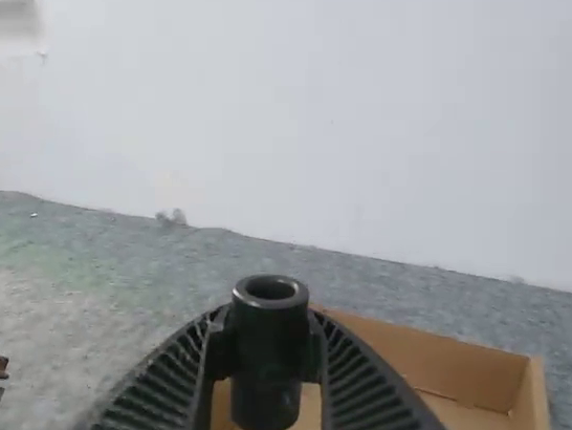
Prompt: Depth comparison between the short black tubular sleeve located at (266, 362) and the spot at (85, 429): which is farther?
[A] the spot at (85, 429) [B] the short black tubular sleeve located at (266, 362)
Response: B

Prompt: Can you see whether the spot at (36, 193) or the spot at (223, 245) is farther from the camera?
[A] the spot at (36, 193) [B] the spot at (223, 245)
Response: A

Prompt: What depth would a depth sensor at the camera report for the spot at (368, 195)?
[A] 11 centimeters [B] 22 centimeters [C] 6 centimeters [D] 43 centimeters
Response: D

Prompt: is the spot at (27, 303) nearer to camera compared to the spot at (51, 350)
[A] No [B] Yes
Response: A

